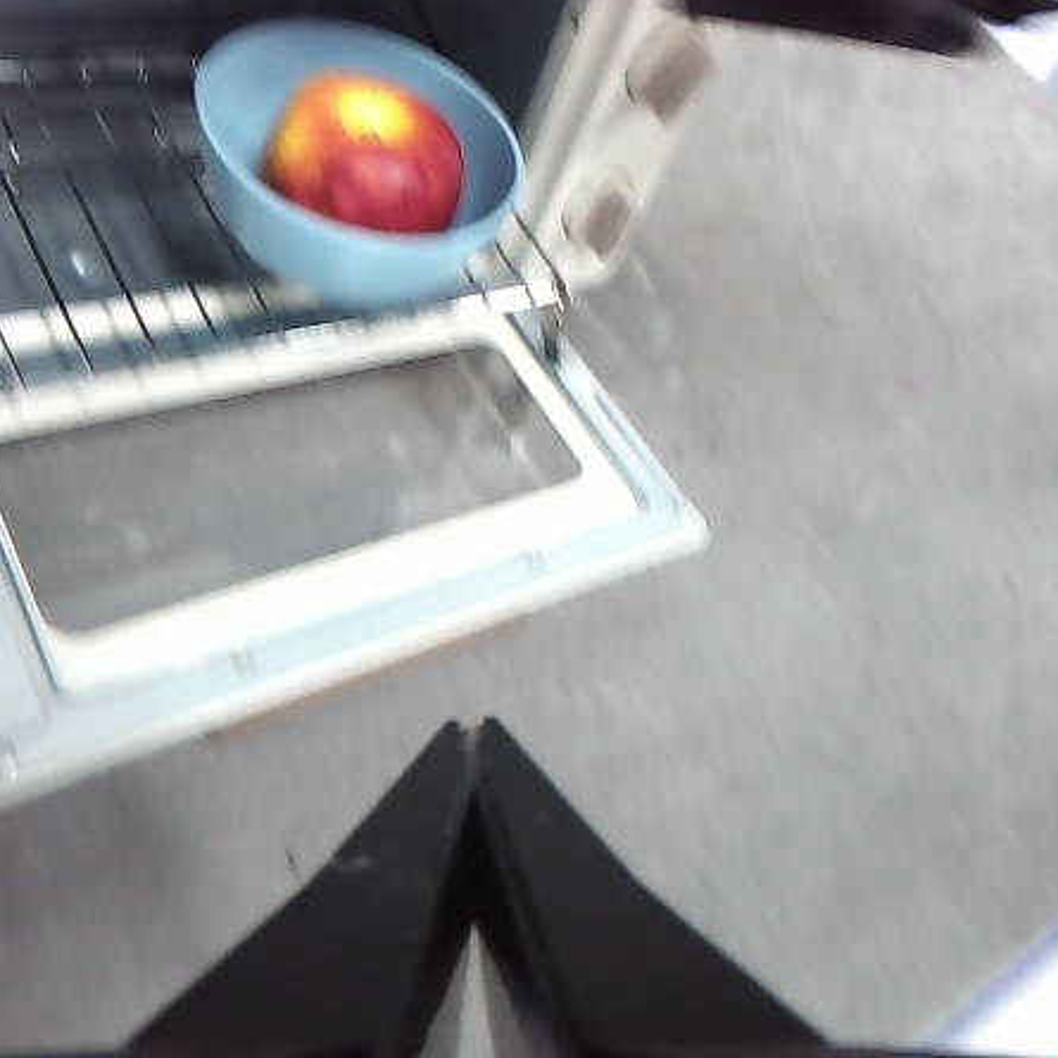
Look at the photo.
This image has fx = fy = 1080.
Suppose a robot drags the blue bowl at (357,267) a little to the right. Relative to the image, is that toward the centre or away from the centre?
toward the centre
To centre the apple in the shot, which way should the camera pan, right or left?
left
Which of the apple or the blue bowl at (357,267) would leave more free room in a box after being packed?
the apple
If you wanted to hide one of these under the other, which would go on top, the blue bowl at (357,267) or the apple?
the blue bowl
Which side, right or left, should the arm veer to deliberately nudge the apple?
left
